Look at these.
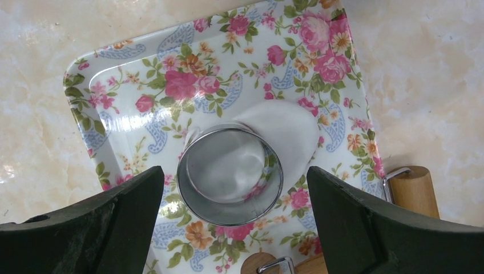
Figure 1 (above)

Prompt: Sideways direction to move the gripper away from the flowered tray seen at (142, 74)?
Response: right

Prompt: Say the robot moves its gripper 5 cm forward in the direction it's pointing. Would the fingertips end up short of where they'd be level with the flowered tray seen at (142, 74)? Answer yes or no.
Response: yes

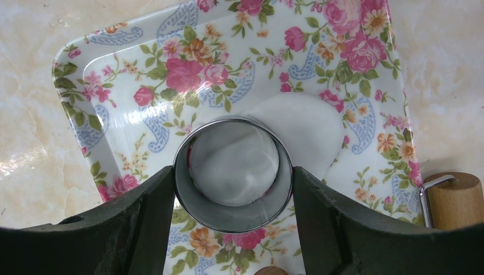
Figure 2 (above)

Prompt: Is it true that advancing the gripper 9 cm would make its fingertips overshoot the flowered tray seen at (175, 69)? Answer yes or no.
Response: yes

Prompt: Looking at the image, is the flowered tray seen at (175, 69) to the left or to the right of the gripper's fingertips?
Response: left

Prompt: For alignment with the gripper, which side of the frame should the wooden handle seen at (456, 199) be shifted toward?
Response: left

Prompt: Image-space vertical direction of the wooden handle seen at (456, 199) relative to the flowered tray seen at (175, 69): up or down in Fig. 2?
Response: down

